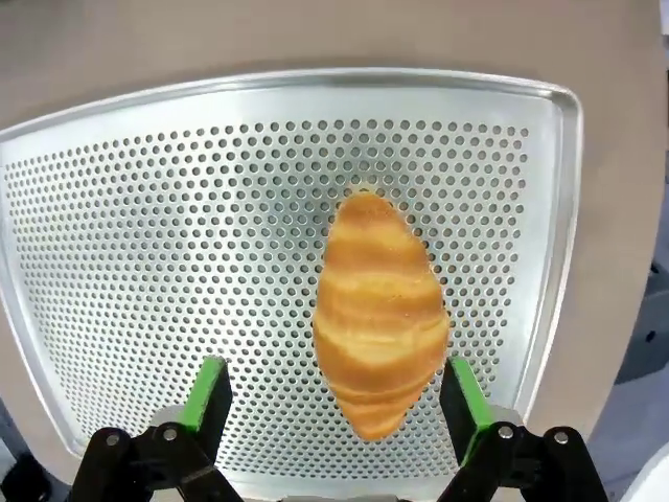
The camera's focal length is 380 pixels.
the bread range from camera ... 16.7 cm.
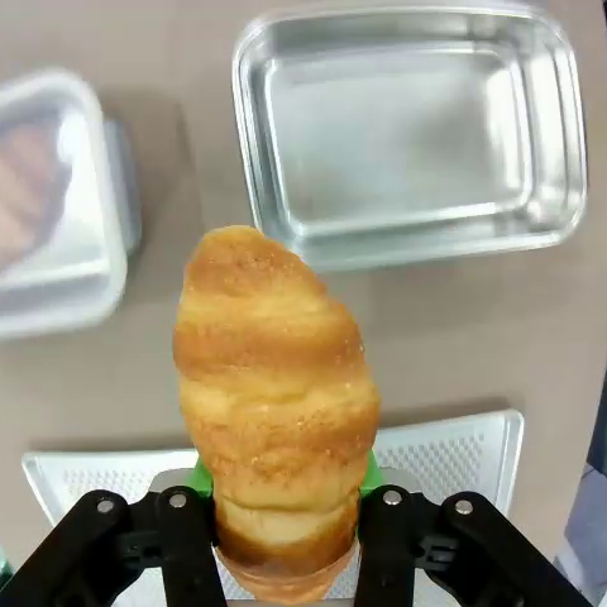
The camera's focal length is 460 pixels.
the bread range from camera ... 9.7 cm.
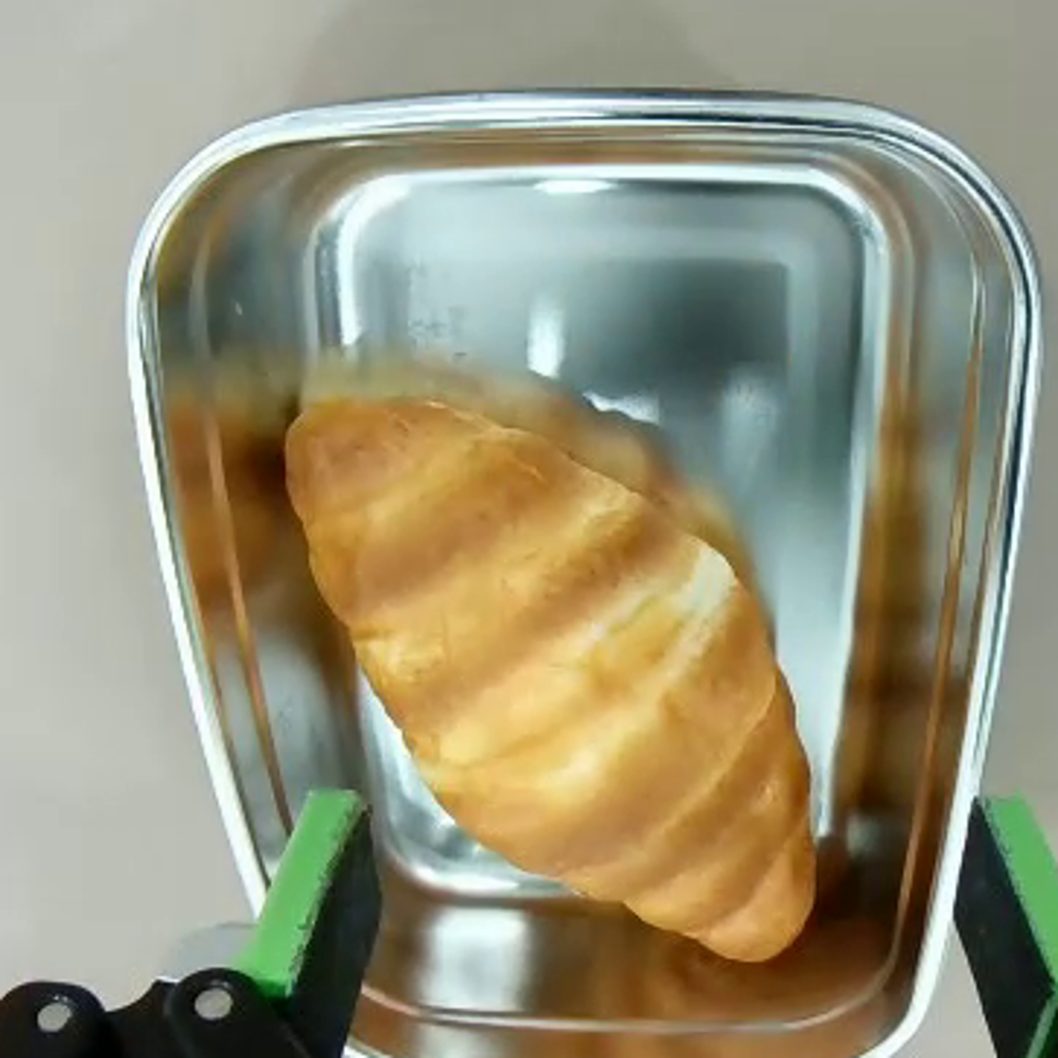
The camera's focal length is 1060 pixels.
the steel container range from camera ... 13.5 cm.
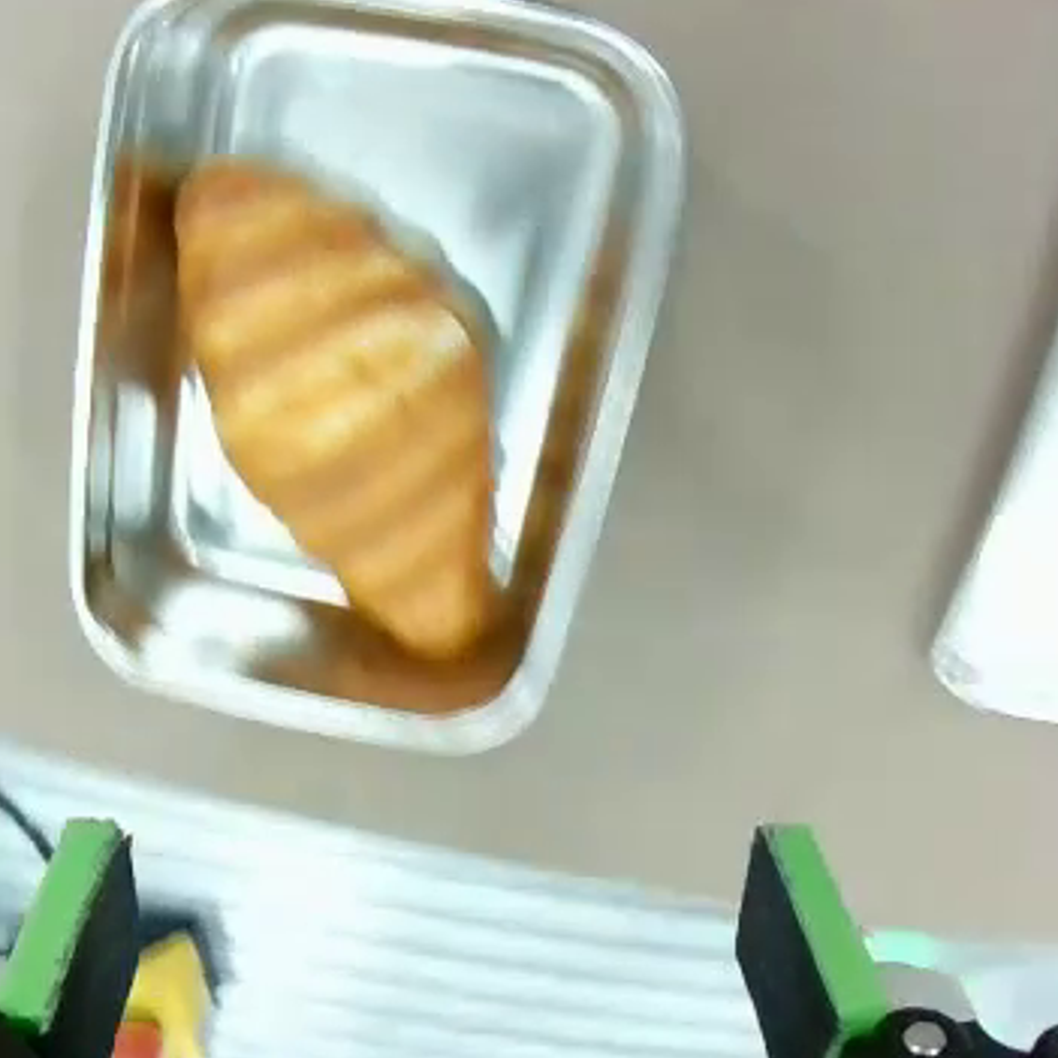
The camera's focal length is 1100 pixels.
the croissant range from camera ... 26.2 cm.
